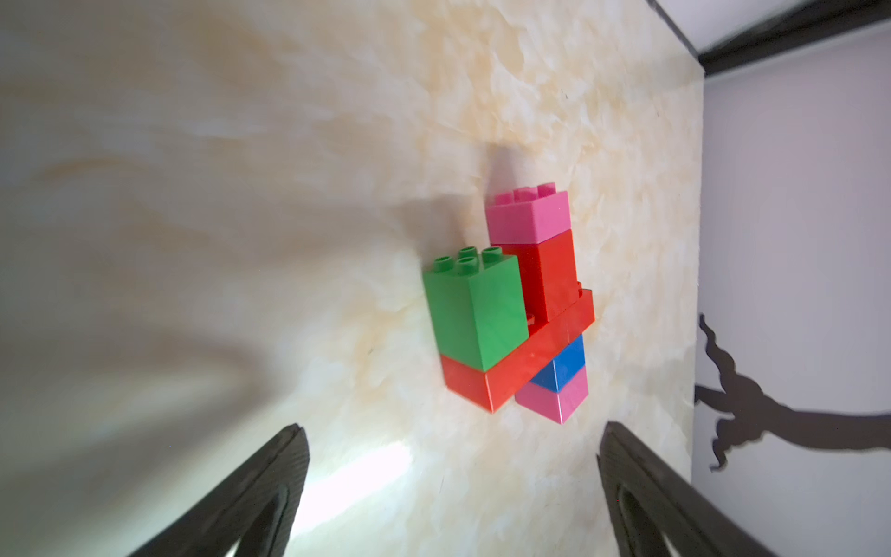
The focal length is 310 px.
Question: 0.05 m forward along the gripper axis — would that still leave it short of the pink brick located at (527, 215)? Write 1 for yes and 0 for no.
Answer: 1

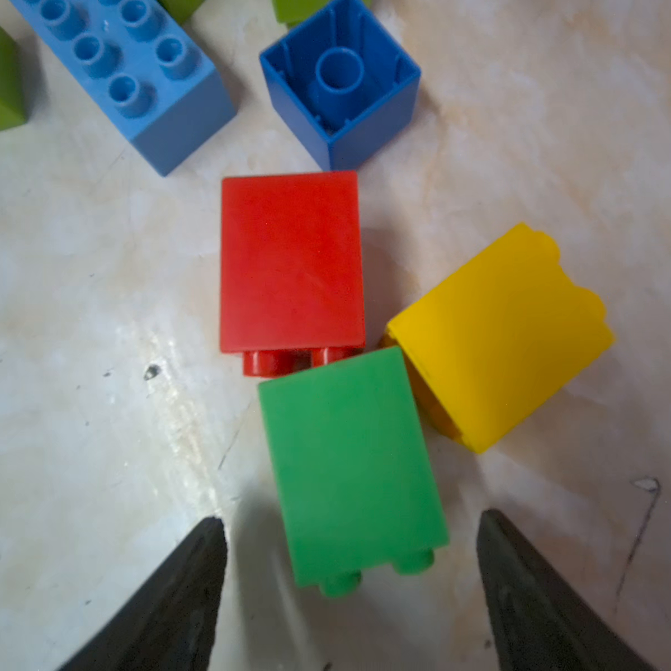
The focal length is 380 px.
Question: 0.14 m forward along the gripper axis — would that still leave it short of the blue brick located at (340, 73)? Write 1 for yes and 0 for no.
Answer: 0

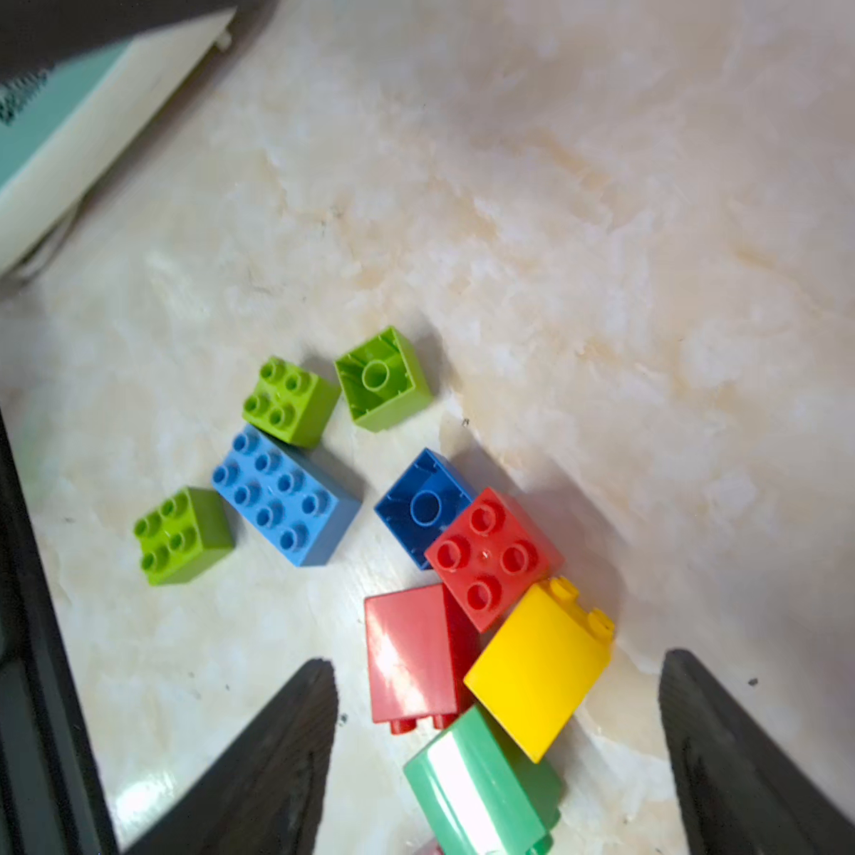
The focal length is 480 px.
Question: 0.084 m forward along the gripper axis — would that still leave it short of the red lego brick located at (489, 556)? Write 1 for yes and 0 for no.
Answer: 0

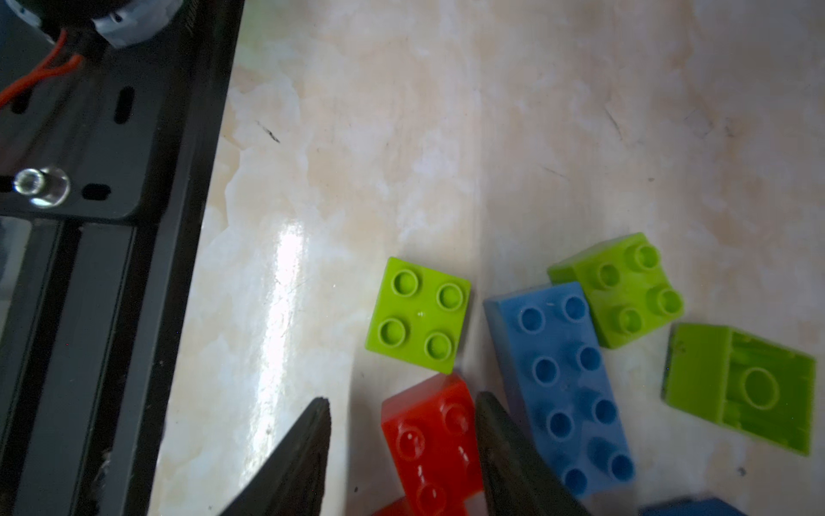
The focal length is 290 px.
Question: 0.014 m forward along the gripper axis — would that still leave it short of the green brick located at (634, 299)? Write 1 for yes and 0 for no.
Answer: 1

